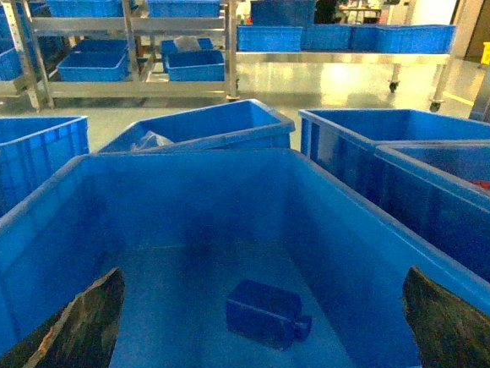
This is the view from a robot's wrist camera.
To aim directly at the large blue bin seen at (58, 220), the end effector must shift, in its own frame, down.
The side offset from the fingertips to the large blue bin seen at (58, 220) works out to 7.8 in left.
